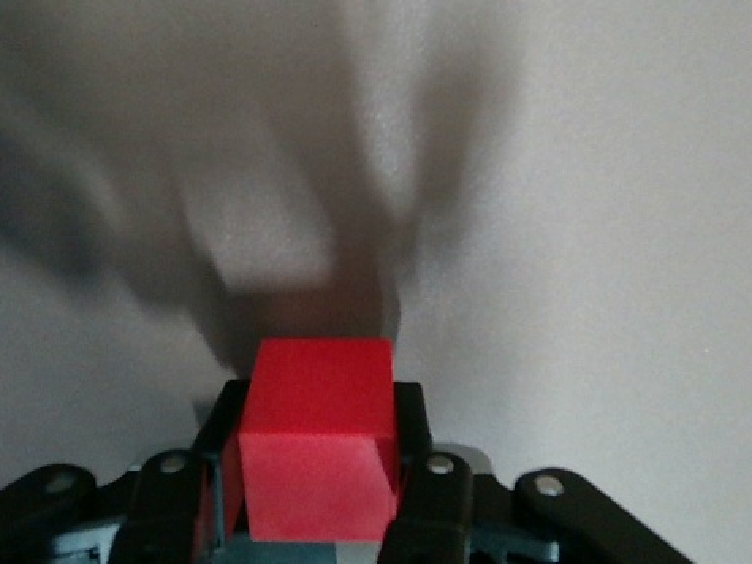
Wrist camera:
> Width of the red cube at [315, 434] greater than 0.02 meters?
Yes.
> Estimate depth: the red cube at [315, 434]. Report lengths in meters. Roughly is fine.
0.13 meters.
